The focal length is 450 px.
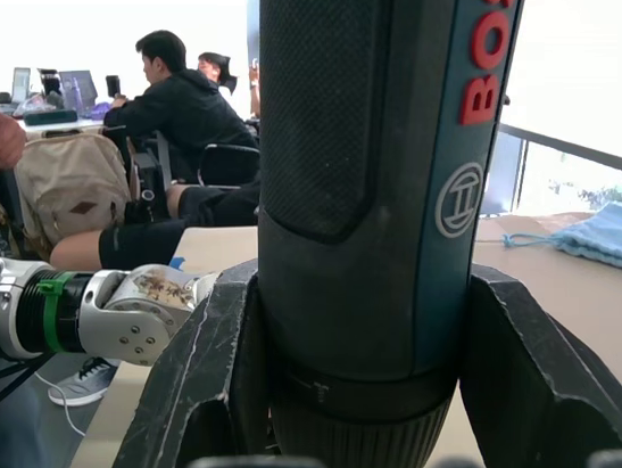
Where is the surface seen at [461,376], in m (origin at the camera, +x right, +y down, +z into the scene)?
(0.028, 0.027, 0.084)

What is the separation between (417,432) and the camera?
0.079 m

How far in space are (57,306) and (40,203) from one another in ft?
3.314

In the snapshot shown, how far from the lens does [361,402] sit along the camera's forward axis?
7.4 centimetres

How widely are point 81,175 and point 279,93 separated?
1.277 m

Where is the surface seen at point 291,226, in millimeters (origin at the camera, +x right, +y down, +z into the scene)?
(-3, -1, 66)

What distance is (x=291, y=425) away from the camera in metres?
0.084

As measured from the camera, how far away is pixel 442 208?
0.201 ft

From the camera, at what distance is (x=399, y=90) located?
55mm

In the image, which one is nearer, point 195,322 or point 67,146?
point 195,322

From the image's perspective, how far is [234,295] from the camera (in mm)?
75

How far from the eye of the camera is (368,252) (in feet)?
0.205

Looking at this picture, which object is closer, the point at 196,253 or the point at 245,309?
the point at 245,309

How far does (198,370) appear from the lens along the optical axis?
6.1 centimetres

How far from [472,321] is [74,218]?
4.336 feet

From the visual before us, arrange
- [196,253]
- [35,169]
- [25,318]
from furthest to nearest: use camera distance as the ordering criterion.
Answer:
[35,169] > [196,253] > [25,318]

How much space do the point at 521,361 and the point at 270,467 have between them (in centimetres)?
3.7

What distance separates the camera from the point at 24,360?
1.064 ft

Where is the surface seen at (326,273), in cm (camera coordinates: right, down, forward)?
(0.2, 0.6, 6.6)

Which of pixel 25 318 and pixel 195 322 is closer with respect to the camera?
pixel 195 322

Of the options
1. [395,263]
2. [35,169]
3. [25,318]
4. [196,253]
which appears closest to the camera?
[395,263]

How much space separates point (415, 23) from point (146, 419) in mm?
59

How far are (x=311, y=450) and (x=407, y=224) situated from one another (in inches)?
1.90
